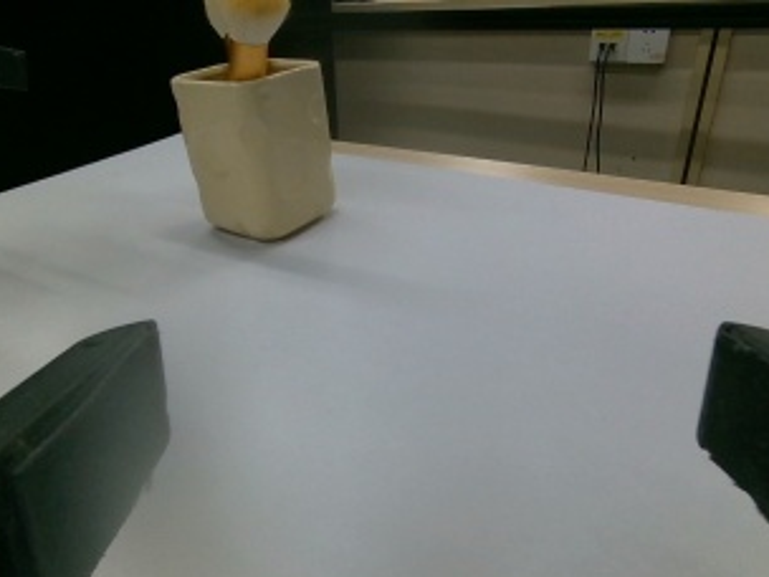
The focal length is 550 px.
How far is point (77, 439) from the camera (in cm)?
6.6
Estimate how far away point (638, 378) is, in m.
0.24
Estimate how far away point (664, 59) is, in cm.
124.6
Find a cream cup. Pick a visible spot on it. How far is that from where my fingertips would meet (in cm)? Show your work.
Where the fingertips would meet: at (424, 334), depth ≈ 11.2 cm
Cream cup: at (254, 150), depth ≈ 34.8 cm
Ahead = object depth - fingertip depth = 34.8 - 11.2 = 23.6 cm
Right of the fingertips ≈ -8.9 cm
Down from the fingertips ≈ -10.3 cm
Straight-line distance = sqrt(ahead^2 + right^2 + down^2) = sqrt(23.6^2 + (-8.9)^2 + (-10.3)^2) = 27.2 cm
